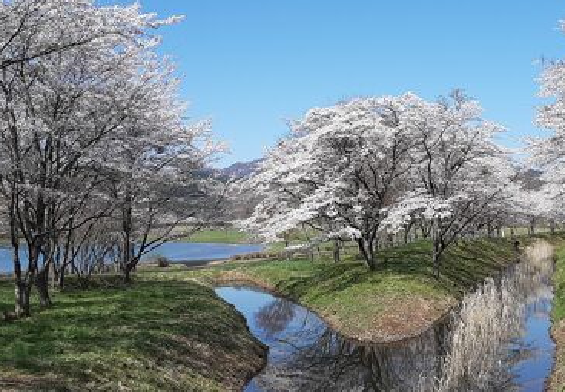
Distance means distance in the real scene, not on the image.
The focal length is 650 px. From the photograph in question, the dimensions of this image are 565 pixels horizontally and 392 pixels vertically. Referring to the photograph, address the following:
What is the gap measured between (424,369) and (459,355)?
2.31 meters

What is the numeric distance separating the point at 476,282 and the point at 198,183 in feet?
84.3

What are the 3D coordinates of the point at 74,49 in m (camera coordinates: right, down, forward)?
(-9.26, -6.61, 30.41)

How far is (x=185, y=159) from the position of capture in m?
51.7

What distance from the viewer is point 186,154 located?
5259 centimetres

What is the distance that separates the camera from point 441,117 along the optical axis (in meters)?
46.2

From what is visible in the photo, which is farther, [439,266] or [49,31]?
[439,266]

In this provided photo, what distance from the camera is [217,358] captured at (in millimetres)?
31110

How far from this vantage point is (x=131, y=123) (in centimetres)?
3903

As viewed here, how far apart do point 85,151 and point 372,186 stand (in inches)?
952

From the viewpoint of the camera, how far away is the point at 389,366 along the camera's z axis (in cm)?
3212

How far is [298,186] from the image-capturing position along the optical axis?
53.0 meters

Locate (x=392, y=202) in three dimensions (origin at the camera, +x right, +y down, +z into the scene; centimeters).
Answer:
(895, 50, 5237)

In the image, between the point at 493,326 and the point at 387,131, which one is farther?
the point at 387,131

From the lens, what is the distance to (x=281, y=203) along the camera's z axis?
58188 mm

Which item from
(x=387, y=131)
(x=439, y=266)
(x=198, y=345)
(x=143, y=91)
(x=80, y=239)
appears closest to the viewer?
(x=198, y=345)

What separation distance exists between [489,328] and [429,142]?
726 inches

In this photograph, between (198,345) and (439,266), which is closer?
(198,345)

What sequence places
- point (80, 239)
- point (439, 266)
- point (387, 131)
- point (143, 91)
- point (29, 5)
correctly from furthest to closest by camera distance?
point (80, 239) > point (439, 266) > point (387, 131) > point (143, 91) > point (29, 5)

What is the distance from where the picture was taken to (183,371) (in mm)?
26837

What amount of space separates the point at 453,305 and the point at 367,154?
1232 centimetres

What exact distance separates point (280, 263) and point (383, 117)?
35.2 meters

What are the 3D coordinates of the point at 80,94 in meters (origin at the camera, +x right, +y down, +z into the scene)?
(-9.24, -4.74, 31.39)
